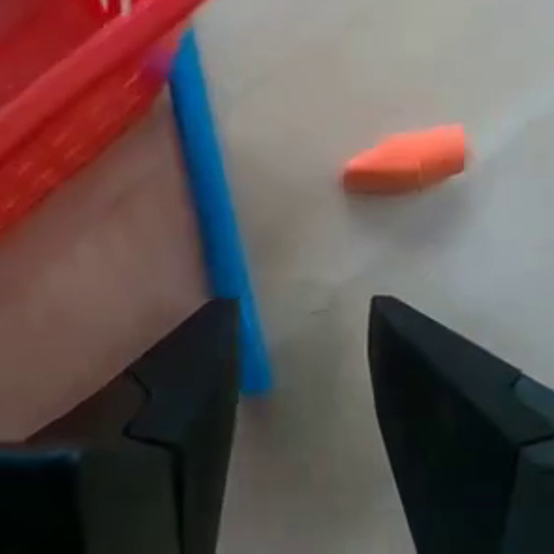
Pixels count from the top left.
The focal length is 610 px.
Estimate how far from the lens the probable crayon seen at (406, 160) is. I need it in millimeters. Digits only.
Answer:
126
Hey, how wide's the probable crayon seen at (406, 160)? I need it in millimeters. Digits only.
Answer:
13
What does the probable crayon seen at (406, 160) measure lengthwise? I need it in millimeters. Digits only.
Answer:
27
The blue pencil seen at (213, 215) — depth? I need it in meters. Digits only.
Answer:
0.125
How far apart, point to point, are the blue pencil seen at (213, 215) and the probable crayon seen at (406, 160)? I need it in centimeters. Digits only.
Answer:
4.1
